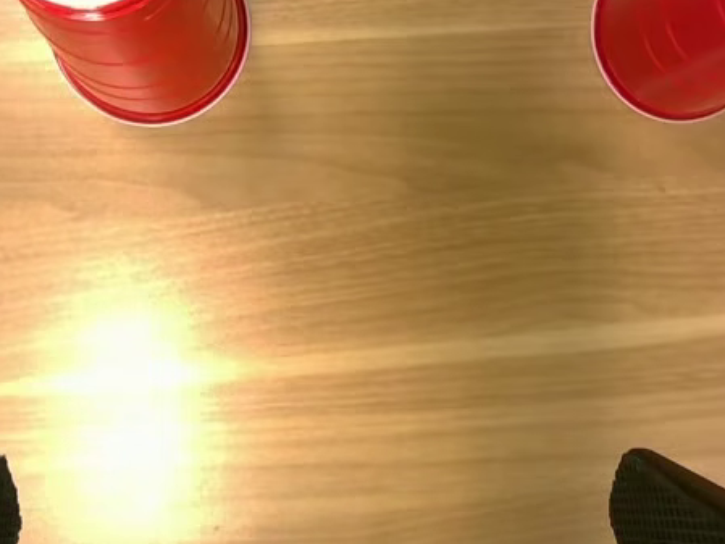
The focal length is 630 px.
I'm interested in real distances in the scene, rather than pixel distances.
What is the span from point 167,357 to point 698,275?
11.14 inches

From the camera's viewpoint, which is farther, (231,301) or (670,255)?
(670,255)

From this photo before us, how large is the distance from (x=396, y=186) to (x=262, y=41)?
0.10 metres

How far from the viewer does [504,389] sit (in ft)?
1.11

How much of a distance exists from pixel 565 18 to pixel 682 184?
10.7cm

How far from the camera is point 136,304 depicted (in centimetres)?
30.7

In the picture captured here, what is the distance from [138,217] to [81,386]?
9.0 cm

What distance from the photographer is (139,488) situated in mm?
314

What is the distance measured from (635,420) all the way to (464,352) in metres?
0.10

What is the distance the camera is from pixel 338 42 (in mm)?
313

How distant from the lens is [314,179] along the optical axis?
1.037 ft

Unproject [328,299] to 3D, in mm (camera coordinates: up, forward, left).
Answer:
(-14, 322, 18)

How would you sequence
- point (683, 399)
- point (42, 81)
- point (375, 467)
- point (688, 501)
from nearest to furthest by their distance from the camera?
point (688, 501), point (42, 81), point (375, 467), point (683, 399)

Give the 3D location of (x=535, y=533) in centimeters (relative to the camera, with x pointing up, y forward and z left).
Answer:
(-14.2, 34.8, -9.3)

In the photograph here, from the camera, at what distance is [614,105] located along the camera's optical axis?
0.34 metres

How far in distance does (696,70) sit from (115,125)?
0.888 feet

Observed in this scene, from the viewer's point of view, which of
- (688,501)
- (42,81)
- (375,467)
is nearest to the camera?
(688,501)

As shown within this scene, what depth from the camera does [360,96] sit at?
0.32 metres

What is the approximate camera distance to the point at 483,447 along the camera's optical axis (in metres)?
0.34

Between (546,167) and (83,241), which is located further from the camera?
(546,167)

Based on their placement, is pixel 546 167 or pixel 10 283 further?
pixel 546 167

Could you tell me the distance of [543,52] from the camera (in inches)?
12.97

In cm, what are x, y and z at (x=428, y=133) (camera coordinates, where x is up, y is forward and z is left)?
(7.0, 32.3, -3.3)
